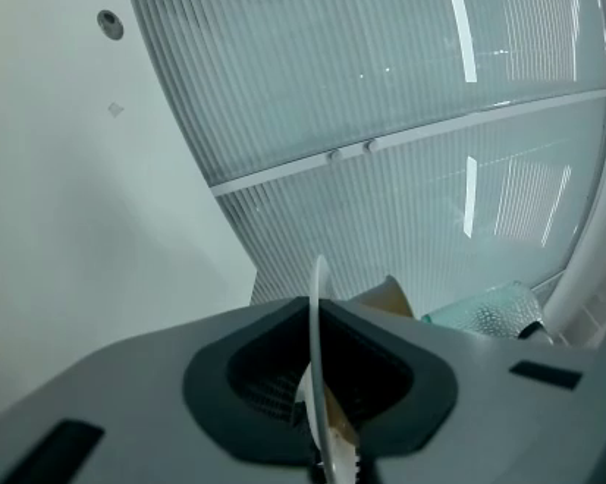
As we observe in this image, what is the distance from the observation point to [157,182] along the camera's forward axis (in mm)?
350

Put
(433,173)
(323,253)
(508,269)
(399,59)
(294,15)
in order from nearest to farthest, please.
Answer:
(294,15) → (399,59) → (433,173) → (323,253) → (508,269)

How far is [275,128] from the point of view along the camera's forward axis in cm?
49.5

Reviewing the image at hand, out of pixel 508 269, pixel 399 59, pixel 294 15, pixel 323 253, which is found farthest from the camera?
pixel 508 269

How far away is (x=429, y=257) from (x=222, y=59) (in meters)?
0.92

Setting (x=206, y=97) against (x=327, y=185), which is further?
(x=327, y=185)

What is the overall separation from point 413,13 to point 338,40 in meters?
0.20

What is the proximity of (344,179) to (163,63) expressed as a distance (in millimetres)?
557

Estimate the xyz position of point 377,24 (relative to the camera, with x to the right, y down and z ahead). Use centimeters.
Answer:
(16.5, -47.2, 32.5)

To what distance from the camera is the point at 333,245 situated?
734mm

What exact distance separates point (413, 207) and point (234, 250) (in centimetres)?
54.7

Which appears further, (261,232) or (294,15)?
(261,232)

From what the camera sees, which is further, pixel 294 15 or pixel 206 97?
pixel 206 97

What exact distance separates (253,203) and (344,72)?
42.4 centimetres

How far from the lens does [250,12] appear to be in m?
0.31

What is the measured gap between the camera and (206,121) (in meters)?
0.48

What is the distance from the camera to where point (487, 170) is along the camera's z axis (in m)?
0.56

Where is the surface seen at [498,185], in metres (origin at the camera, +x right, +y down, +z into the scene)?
(0.676, -0.166, 0.593)

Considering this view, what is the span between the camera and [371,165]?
0.55m

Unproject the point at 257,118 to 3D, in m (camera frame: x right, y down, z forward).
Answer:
(-0.114, -0.297, 0.477)

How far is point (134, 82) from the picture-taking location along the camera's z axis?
27.9cm

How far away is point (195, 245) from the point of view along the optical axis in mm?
440

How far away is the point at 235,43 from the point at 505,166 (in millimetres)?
883
